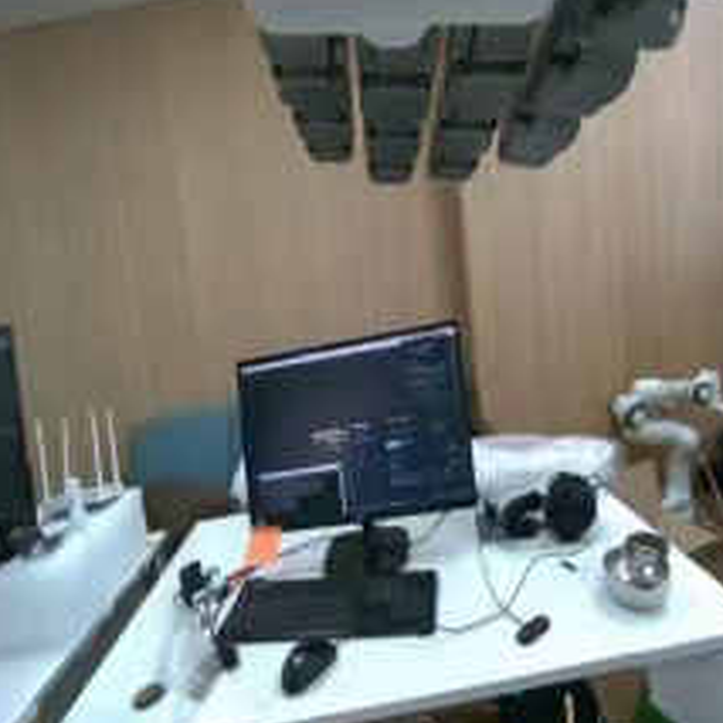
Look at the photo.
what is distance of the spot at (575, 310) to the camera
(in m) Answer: 2.618 m.
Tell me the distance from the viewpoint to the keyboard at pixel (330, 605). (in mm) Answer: 952 mm.
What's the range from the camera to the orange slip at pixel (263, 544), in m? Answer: 1.090 m.
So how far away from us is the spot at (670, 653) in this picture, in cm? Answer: 73.0 cm.
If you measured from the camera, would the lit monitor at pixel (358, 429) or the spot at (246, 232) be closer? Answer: The lit monitor at pixel (358, 429).
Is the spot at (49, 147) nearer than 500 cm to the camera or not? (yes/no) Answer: Yes.
